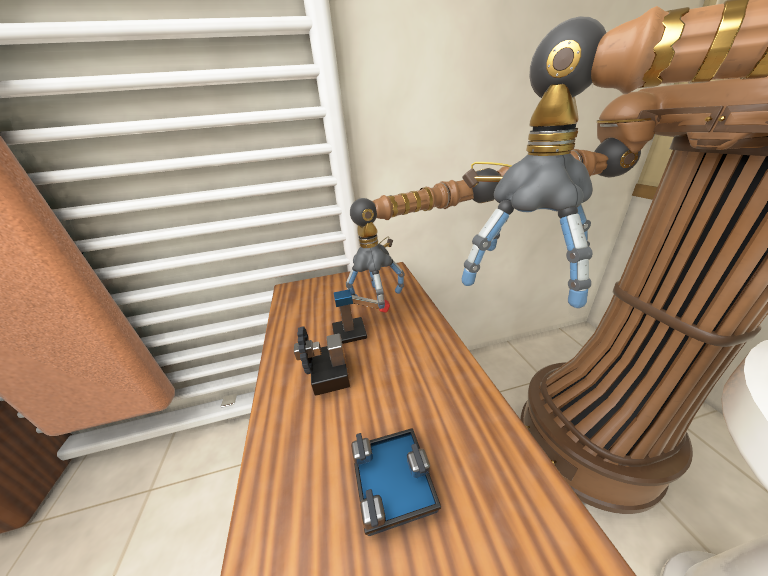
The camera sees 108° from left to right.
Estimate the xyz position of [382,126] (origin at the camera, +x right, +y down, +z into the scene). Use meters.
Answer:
(-0.006, -0.693, 1.197)

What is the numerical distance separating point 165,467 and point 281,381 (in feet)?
4.185

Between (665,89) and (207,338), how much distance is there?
204.6 centimetres

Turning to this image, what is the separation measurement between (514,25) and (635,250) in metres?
1.016

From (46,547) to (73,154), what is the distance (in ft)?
5.469

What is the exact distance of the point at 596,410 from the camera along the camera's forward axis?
1154mm

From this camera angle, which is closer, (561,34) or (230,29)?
(561,34)

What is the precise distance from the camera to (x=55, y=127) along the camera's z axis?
0.898 meters

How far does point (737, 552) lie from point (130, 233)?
2298 millimetres

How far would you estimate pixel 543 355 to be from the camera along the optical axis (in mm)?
1937

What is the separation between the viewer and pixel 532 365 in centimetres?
187.0

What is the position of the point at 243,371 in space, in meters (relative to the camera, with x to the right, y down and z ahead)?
(-0.825, 0.490, 1.639)

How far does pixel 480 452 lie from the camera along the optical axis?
0.603 meters

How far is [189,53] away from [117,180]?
54.0 centimetres

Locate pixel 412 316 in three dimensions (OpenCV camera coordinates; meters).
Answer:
(0.106, 0.106, 1.036)

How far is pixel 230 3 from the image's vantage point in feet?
3.005

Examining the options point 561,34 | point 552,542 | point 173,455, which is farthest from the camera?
point 173,455

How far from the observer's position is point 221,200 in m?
1.185

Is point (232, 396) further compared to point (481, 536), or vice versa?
point (232, 396)

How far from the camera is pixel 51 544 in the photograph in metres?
1.227

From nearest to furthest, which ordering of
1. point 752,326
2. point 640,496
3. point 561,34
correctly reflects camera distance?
point 561,34 < point 752,326 < point 640,496

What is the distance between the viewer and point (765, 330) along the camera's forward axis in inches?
50.33

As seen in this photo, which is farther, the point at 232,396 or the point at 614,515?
the point at 232,396
